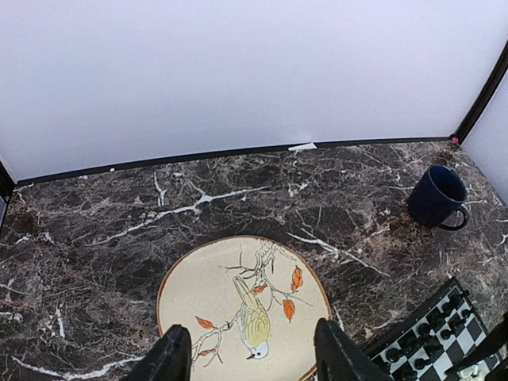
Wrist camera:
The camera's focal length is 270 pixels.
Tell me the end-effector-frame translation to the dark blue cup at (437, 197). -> 307 millimeters right, 71 millimeters down, 273 millimeters forward.
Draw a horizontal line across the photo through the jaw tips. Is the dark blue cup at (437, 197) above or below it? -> Above.
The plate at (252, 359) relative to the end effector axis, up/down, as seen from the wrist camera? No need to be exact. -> 188 millimeters down.
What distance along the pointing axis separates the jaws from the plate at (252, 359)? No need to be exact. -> 102 millimeters.
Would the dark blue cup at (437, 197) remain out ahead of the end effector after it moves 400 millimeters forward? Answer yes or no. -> No.
